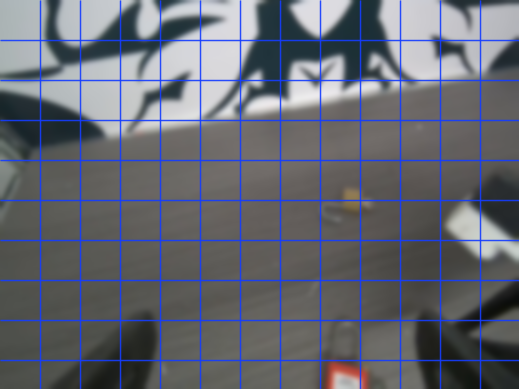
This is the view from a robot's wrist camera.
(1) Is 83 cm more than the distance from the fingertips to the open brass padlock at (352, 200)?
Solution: Yes
